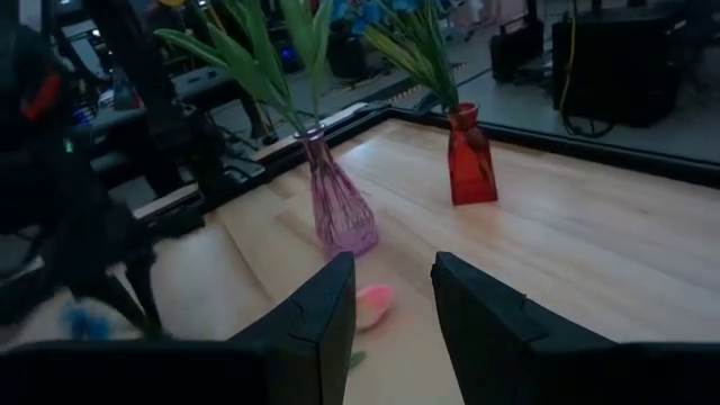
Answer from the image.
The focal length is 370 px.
which nearer the spot at (286,176) or the spot at (255,214):
The spot at (255,214)
estimated depth of the spot at (120,111):
0.93 m
viewer distance to the spot at (698,269):
0.28 m
lens-to-spot at (667,311) distance:
0.26 m
the spot at (54,97) camera depth:
0.32 m
viewer distance to the spot at (111,302):
0.34 m
